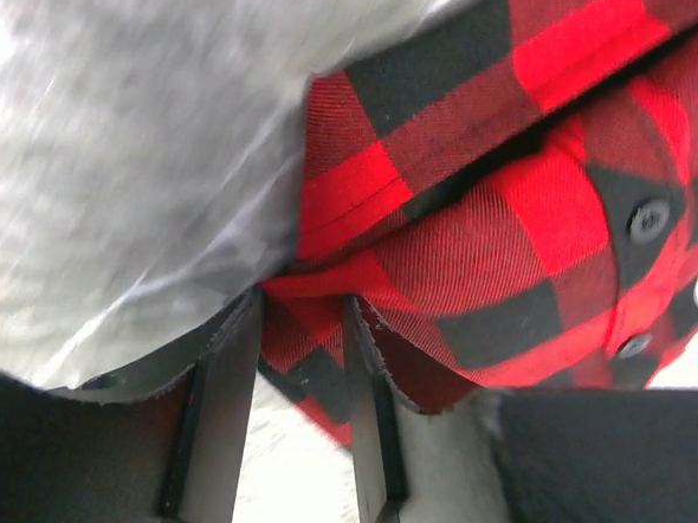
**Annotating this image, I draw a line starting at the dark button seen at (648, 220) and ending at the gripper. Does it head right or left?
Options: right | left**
left

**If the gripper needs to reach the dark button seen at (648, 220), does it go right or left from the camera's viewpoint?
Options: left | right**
right

